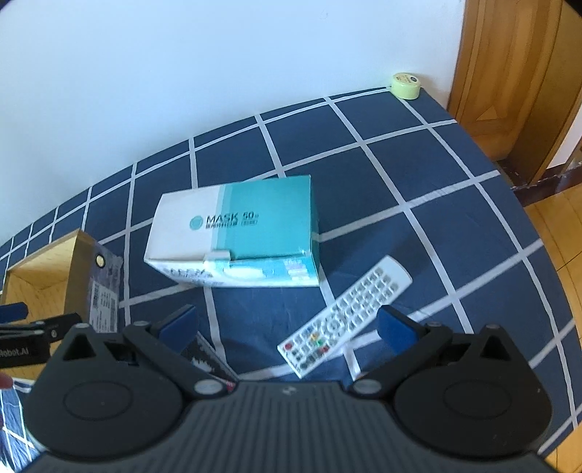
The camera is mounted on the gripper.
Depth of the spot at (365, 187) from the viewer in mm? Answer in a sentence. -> In camera coordinates, the spot at (365, 187) has a depth of 418 millimetres.
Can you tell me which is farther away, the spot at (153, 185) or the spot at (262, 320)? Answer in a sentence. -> Ranking the spot at (153, 185) and the spot at (262, 320) by depth, the farther comes out as the spot at (153, 185).
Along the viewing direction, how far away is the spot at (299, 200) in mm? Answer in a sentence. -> The spot at (299, 200) appears at a camera distance of 301 millimetres.
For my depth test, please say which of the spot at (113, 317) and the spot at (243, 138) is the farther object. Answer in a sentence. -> Of the spot at (113, 317) and the spot at (243, 138), the one with the larger depth is the spot at (243, 138).
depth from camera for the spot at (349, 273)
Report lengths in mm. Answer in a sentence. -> In this image, the depth of the spot at (349, 273) is roughly 356 millimetres.
